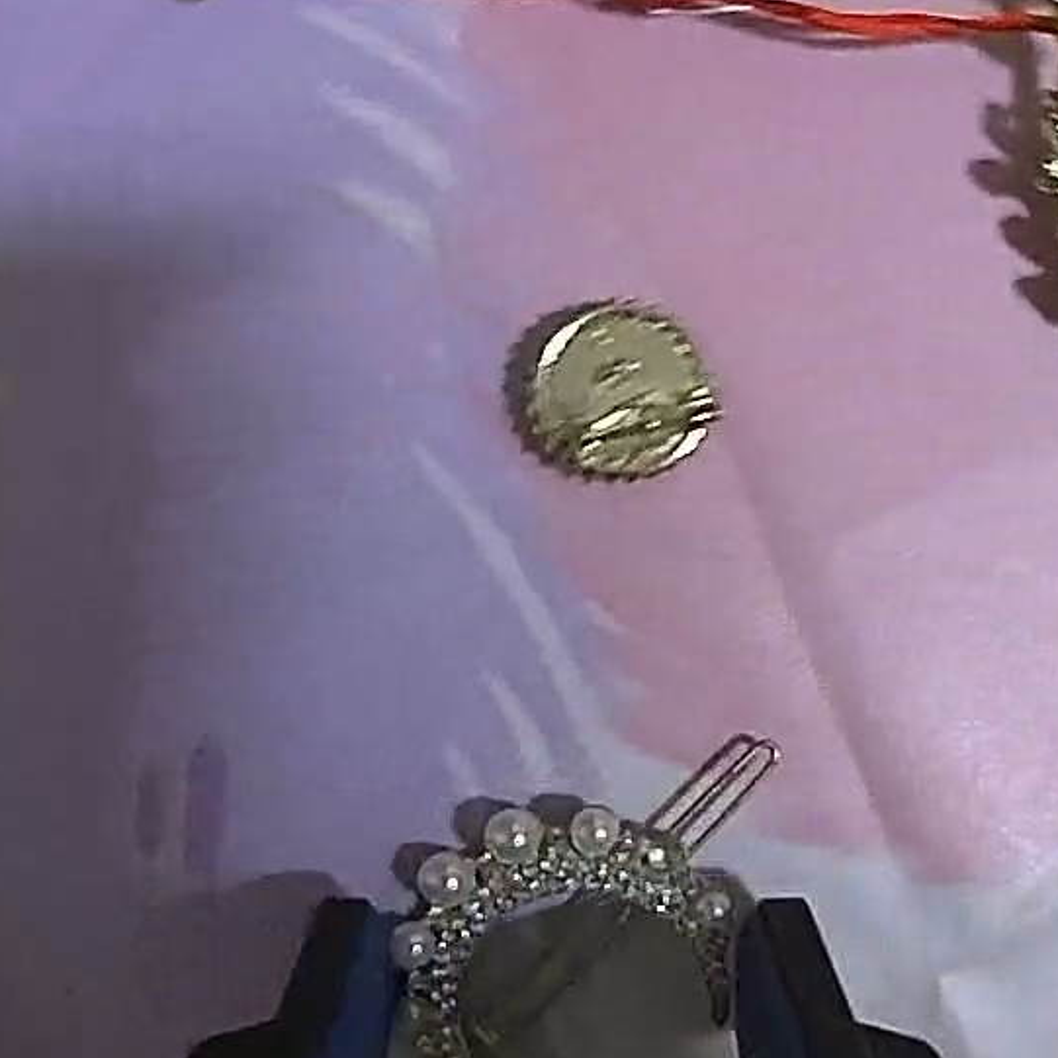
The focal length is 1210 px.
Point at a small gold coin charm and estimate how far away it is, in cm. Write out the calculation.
Location: (611, 382)
Edge pixels: (523, 427), (701, 358)
Span in the image = √((701 - 523)² + (427 - 358)²) = 191 px
Physical span ≈ 2.0 cm
Distance = focal length · physical span / span in the image = 1210 · 2.0 / 191 = 12.7 cm
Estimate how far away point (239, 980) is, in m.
0.123
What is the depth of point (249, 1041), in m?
0.093
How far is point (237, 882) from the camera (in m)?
0.123
